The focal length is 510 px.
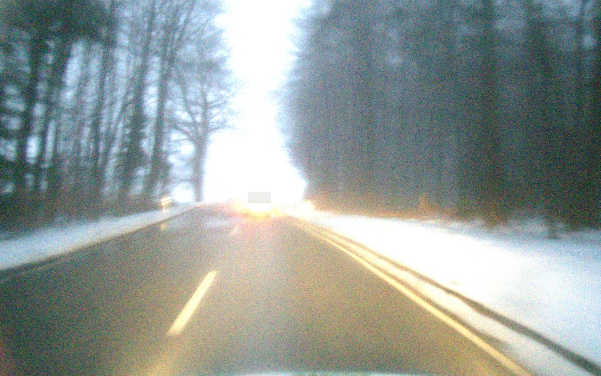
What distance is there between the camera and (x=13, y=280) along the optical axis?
8268 mm

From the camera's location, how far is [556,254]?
9.14 m

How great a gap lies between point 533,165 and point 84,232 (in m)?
14.1

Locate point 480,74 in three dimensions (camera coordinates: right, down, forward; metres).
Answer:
(6.08, -3.67, 17.57)

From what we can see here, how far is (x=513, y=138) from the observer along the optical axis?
16941 mm

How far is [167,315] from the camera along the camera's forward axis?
6262 millimetres

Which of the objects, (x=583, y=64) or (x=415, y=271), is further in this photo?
(x=583, y=64)

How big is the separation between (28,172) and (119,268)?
12.4 m

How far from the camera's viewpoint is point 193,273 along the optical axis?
9.21m

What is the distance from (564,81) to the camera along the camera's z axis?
576 inches

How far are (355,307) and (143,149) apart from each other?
3428cm

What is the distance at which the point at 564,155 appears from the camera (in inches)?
584

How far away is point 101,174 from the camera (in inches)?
1229

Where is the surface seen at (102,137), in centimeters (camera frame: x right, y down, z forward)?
(-1261, -283, 3141)

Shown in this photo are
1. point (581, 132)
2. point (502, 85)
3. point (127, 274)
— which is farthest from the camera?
point (502, 85)

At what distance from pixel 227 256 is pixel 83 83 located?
1950cm

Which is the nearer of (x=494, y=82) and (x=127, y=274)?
(x=127, y=274)

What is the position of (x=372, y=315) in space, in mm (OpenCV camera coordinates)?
(865, 1597, 6496)

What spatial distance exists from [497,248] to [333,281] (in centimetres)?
406

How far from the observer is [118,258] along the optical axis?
10721 mm

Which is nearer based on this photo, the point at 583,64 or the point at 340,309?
the point at 340,309

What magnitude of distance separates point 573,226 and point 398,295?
9113 mm

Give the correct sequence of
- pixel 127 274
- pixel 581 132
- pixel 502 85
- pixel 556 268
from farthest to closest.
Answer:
1. pixel 502 85
2. pixel 581 132
3. pixel 127 274
4. pixel 556 268
